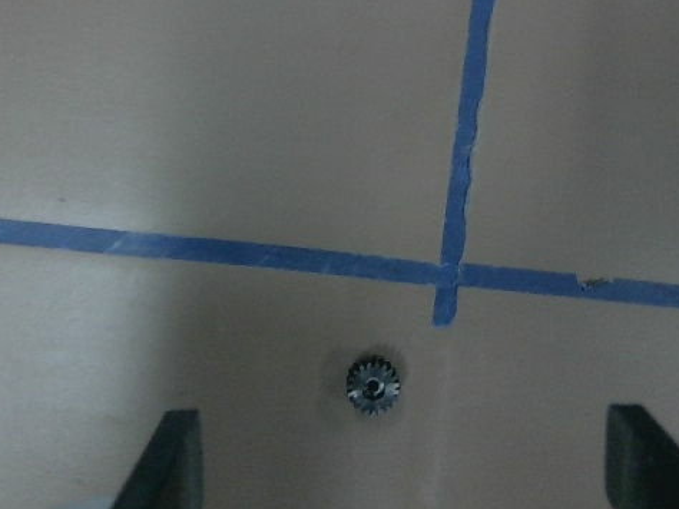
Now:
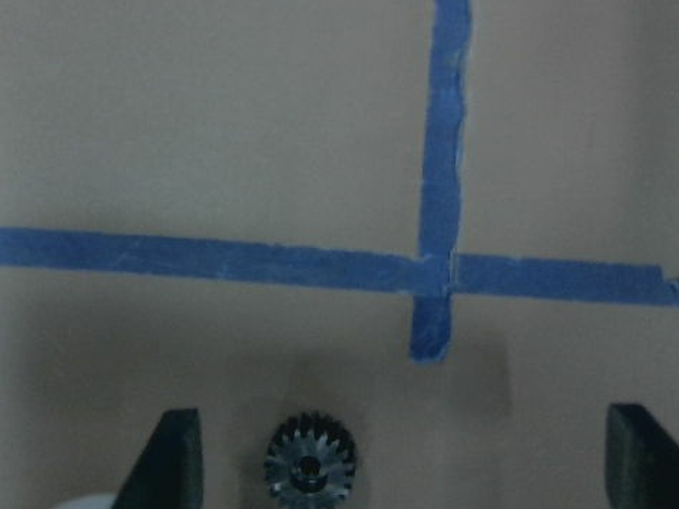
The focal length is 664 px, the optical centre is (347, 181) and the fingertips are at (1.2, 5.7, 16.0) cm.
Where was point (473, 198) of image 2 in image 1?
[473, 231]
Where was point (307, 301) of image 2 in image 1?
[374, 289]
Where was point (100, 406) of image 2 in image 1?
[246, 350]
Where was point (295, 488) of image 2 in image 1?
[365, 398]
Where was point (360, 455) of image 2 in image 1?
[400, 382]
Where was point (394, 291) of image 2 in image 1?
[425, 284]
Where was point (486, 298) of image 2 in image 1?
[477, 290]
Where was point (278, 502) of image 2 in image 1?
[355, 405]
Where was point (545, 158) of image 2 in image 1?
[514, 209]
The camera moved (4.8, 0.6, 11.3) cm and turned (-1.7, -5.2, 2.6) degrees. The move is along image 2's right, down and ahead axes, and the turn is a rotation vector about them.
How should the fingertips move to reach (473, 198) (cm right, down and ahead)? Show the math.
Match in image 1: (473, 231)
Lens distortion: small
Corrected for the turn = (473, 231) rotated by (1.7, 5.2, -2.6) degrees = (538, 205)
Disparity in x = 538 - 473 = 65 px
Pixels from centre = 538 - 347 = 191 px
Depth = (focal length * move right - pixels from centre * move ahead) / disparity = (664 * 4.8 - 191 * 11.3) / 65 = (3187.2 - 2158.3) / 65 = 1028.9 / 65 = 15.8 cm
Right of the camera = (x - centre x) * depth / focal length = (473 - 347) * 15.8 / 664 = 3.0 cm
Down from the camera = (y - centre y) * depth / focal length = (198 - 181) * 15.8 / 664 = 0.4 cm
Offset = (right, down, depth) - fingertips = (3.0, 0.4, 15.8) - (1.2, 5.7, 16.0) = (1.8, -5.3, -0.2) cm
Between the fingers? no
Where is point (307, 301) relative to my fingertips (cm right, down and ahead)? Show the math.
Match in image 1: (374, 289)
Lens distortion: small
Corrected for the turn = (374, 289) rotated by (1.7, 5.2, -2.6) degrees = (439, 267)
Disparity in x = 439 - 307 = 132 px
Pixels from centre = 439 - 347 = 92 px
Depth = (focal length * move right - pixels from centre * move ahead) / disparity = (664 * 4.8 - 92 * 11.3) / 132 = (3187.2 - 1039.6) / 132 = 2147.6 / 132 = 16.3 cm
Right of the camera = (x - centre x) * depth / focal length = (307 - 347) * 16.3 / 664 = -1.0 cm
Down from the camera = (y - centre y) * depth / focal length = (301 - 181) * 16.3 / 664 = 2.9 cm
Offset = (right, down, depth) - fingertips = (-1.0, 2.9, 16.3) - (1.2, 5.7, 16.0) = (-2.2, -2.8, 0.3) cm
Between the fingers? no
